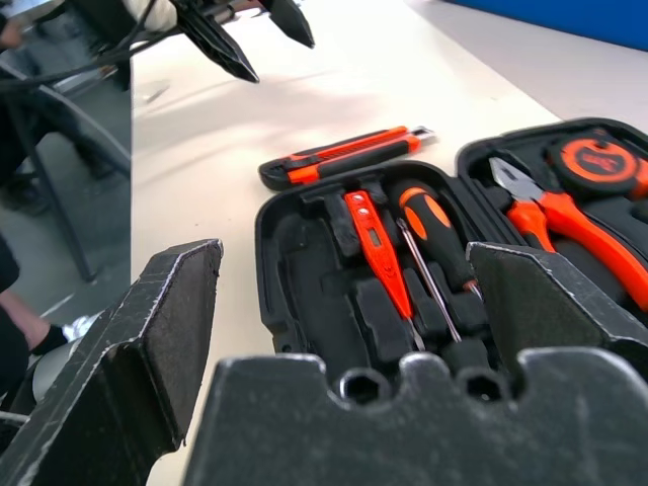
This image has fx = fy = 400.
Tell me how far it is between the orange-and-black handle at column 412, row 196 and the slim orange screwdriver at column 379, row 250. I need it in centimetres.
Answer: 5.0
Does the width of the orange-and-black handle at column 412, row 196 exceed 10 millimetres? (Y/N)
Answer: Y.
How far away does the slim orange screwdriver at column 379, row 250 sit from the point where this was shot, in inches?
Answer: 10.0
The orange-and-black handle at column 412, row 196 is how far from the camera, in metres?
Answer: 0.276
